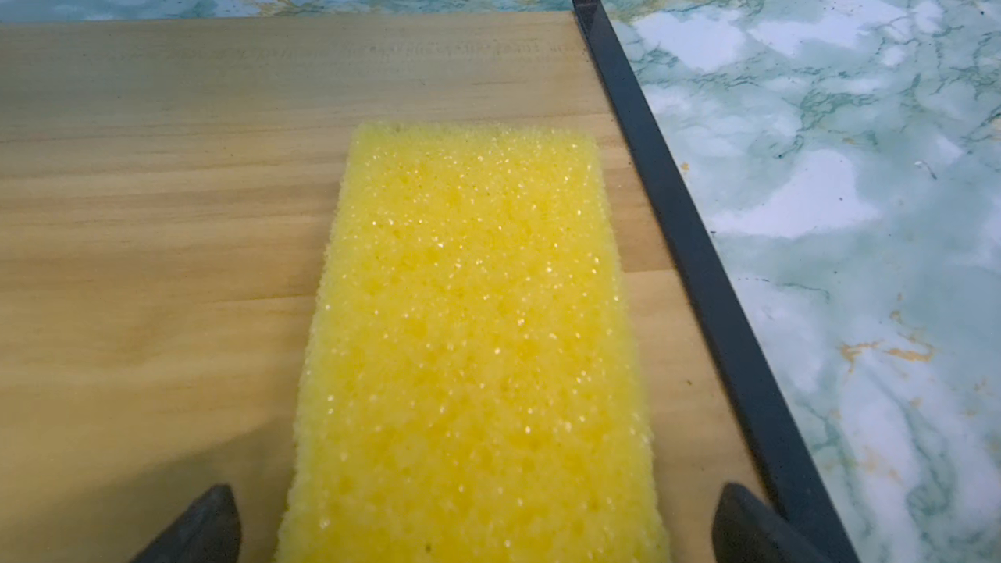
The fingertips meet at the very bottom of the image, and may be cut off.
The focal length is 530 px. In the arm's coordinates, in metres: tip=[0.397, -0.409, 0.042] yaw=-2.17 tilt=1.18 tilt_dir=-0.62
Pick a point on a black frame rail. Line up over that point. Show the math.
Black frame rail: at (689, 229)
Going straight down, the gripper lands at: (470, 514)
Offset right in the picture ~ 0.065 m
Offset up in the picture ~ 0.072 m
Picture right, in the arm's axes = (cos(yaw), sin(yaw)) = (cos(-2.17), sin(-2.17)) = (-0.564, -0.826)
Picture up, in the arm's axes = (-sin(yaw), cos(yaw)) = (0.826, -0.564)
Move = offset right * picture right + offset up * picture up = 0.065 * (-0.564, -0.826) + 0.072 * (0.826, -0.564) = (0.023, -0.094) m
New position = tip + move = (0.397, -0.409) + (0.023, -0.094) = (0.420, -0.503) m
Length of the move = sqrt(0.023**2 + (-0.094)**2) = 0.097 m
Already lined up (within 0.02 m)? 0.097 >= 0.02, so no
